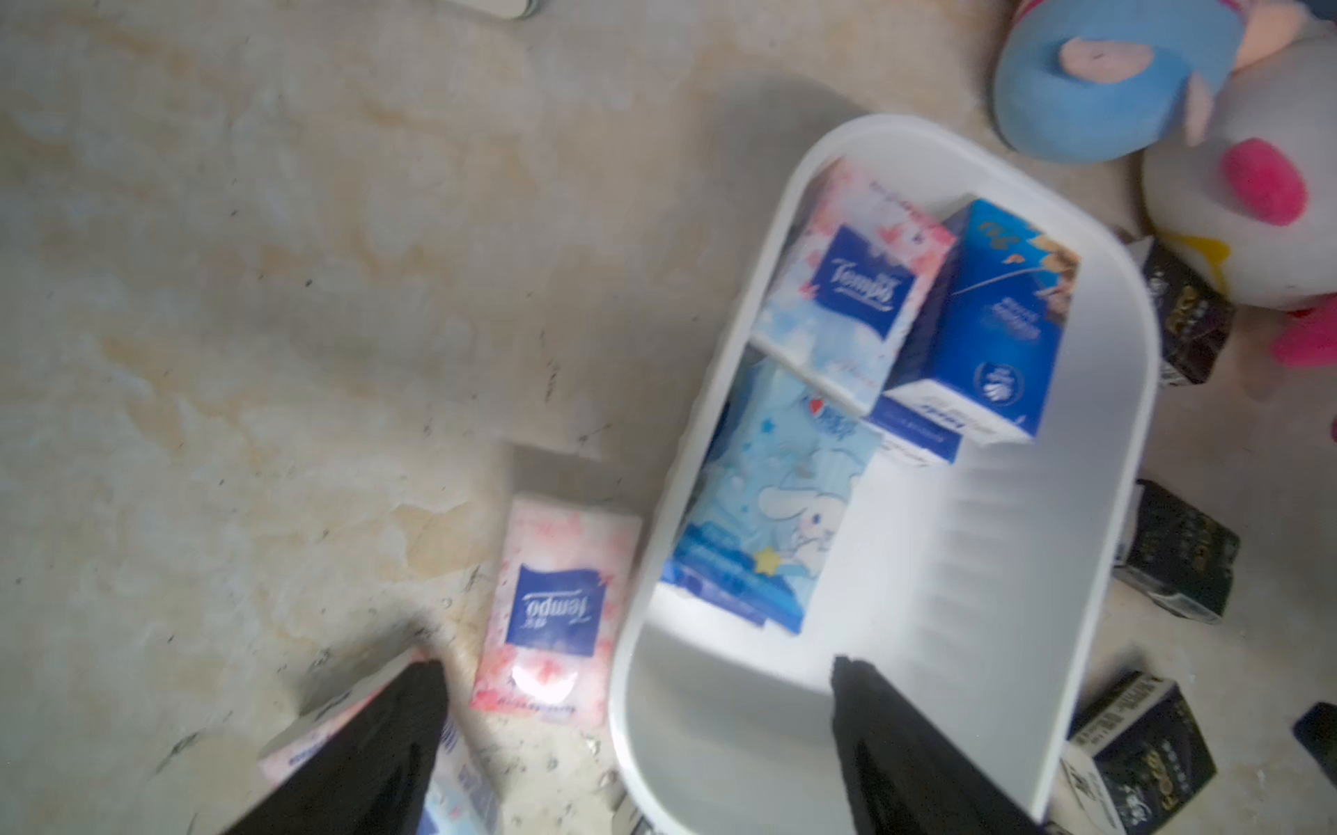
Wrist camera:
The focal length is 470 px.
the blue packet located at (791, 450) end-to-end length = 71 millimetres
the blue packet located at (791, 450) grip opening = 48 millimetres
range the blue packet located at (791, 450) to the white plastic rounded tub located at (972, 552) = 132 millimetres
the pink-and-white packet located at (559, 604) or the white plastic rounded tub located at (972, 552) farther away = The white plastic rounded tub
